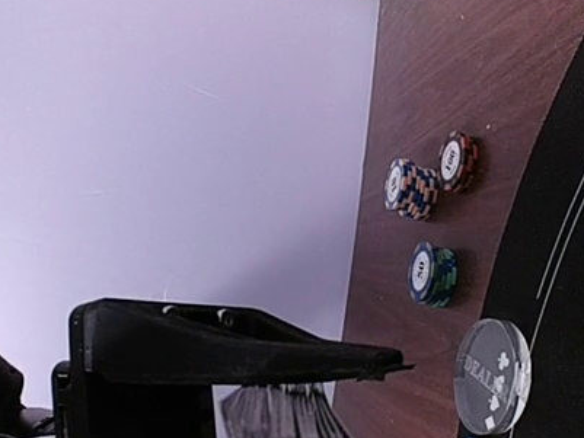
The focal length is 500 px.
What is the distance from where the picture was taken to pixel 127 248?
57.8cm

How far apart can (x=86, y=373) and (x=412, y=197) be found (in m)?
0.28

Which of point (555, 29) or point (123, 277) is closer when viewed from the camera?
point (555, 29)

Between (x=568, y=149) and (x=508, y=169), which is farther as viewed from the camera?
(x=508, y=169)

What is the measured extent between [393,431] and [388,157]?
0.26 meters

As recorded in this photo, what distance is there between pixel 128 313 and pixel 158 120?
1.677 feet

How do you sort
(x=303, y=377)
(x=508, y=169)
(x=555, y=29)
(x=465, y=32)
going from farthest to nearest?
1. (x=465, y=32)
2. (x=508, y=169)
3. (x=555, y=29)
4. (x=303, y=377)

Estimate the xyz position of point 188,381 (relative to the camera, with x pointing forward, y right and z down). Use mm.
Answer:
(110, -24, 38)

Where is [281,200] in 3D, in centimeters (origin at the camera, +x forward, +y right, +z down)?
(60.3, -1.2, -2.3)

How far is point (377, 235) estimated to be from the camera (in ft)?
1.56

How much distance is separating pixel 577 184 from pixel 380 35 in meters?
0.42

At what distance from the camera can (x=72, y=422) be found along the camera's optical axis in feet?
0.41

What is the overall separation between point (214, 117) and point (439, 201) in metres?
0.35

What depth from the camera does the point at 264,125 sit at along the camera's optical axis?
61.0cm

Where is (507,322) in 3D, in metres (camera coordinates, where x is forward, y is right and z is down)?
(0.229, 0.109, 0.051)

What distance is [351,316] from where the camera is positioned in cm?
51.8

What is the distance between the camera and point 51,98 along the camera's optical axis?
1.880ft

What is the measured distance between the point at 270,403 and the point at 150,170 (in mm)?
531

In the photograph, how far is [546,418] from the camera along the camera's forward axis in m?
0.18

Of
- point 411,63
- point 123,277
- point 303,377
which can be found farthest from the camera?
point 123,277

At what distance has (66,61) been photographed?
58.0cm

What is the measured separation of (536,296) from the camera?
8.37 inches

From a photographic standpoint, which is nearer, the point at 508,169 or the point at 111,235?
the point at 508,169
